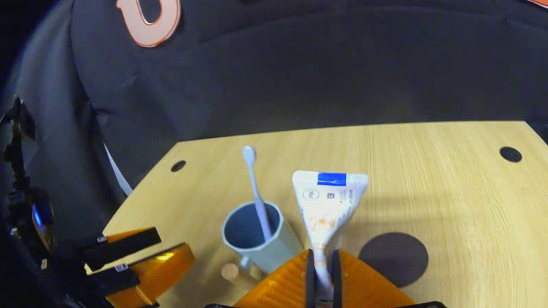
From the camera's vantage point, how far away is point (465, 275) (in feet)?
0.47

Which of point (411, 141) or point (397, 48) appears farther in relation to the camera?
point (411, 141)

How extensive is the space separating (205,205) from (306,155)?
23.4 cm

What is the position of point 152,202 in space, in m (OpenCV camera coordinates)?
(-0.313, 0.132, 0.492)

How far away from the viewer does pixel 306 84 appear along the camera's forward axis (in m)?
0.44

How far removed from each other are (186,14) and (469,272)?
71.6cm

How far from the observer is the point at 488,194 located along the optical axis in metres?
0.21

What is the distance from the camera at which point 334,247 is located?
0.13 metres

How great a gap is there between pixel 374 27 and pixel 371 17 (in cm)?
2.2

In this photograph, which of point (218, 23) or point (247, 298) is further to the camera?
point (218, 23)

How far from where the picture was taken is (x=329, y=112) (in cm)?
47.3

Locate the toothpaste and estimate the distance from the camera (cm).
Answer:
[329, 204], 13.4 cm

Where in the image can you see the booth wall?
(360, 62)

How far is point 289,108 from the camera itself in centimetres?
50.4

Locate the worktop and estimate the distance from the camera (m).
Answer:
(499, 236), 0.152 m

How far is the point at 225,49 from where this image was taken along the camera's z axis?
1.431 feet

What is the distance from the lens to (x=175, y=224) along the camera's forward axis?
1.302ft

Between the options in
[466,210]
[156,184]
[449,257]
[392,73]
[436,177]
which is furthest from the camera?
[156,184]

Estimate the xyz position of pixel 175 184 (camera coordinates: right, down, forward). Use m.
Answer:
(-0.253, 0.085, 0.522)

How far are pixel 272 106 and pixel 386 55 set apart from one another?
28.6 cm
